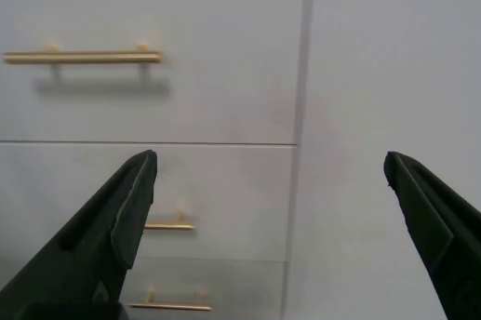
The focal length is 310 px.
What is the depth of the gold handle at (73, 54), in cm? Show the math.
Physical size ~ 13.9 cm
Edge pixels: (3, 56), (161, 53)
Apparent size = sqrt((161 - 3)**2 + (56 - 53)**2) = 158 px
Depth = focal length * physical size / apparent size = 310 * 13.9 / 158 = 27.3 cm
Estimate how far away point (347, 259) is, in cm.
47.6
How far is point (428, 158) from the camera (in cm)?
35.0
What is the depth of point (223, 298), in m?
0.570
